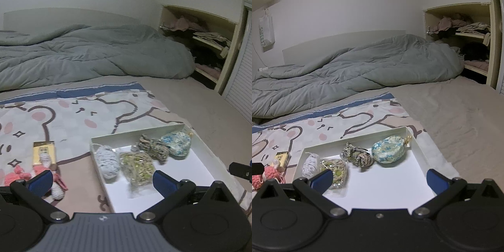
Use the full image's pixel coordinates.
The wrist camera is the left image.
What does the pale grey knitted pouch at <108, 163> measure across?

Approximately 4.7 centimeters.

What's the depth of the cartoon-bear blanket at <66, 118> in this frame?

The camera is 46.6 centimeters from the cartoon-bear blanket at <66, 118>.

